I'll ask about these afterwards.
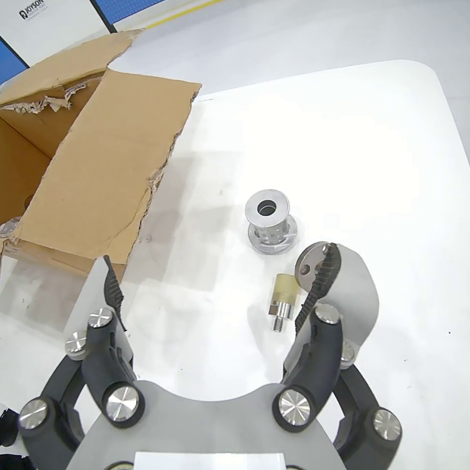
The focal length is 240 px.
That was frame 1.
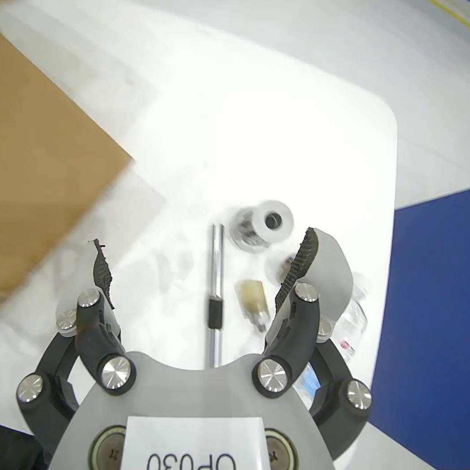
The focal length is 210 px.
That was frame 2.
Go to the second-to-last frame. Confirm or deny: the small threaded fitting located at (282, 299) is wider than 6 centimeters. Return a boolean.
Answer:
false
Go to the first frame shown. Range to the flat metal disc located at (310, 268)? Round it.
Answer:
24 centimeters
